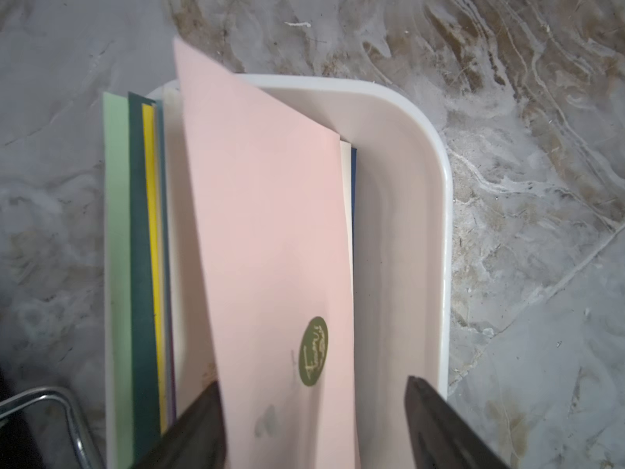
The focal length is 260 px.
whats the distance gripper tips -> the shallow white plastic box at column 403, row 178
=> The fingertips are 10.9 cm from the shallow white plastic box.
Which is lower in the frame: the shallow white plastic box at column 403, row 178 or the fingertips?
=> In the frame, the fingertips appear lower than the shallow white plastic box at column 403, row 178.
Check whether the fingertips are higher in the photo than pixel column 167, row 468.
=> Yes.
